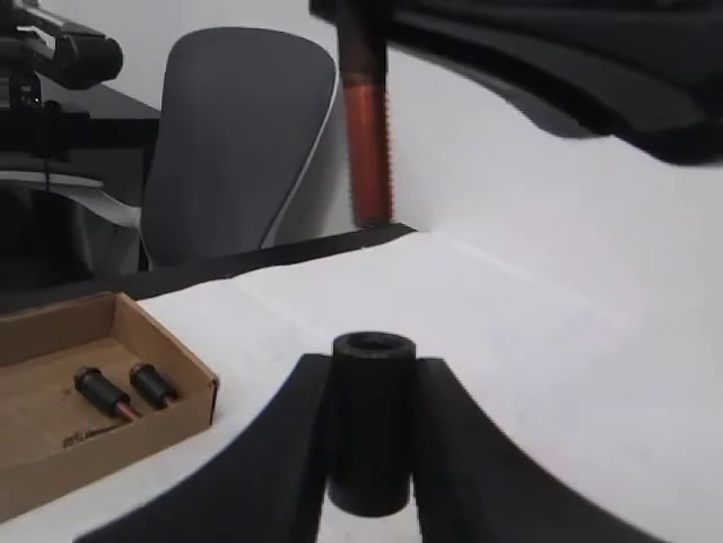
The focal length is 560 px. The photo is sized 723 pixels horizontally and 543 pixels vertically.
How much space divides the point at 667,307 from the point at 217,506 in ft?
2.481

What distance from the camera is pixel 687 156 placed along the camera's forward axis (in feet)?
0.402

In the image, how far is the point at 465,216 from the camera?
2.882ft

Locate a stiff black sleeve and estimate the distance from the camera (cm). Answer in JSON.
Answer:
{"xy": [372, 430], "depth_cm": 10.7}

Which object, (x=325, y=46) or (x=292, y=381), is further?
(x=325, y=46)

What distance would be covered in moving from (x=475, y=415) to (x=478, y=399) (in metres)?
0.442

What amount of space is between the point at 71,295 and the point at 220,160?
1.770ft

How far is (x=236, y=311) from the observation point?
580 mm

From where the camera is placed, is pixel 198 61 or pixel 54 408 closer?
pixel 54 408

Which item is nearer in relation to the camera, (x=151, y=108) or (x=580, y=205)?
(x=580, y=205)

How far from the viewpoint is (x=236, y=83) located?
1.054 metres

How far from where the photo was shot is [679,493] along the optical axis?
434mm

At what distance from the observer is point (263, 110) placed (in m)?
1.001

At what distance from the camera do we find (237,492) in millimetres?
68

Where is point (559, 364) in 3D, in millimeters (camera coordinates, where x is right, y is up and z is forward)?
(207, -124, 590)

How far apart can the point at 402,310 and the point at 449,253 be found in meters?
0.223

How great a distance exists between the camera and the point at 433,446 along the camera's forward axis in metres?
0.091

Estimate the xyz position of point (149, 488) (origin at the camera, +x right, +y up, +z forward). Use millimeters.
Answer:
(-137, -155, 362)
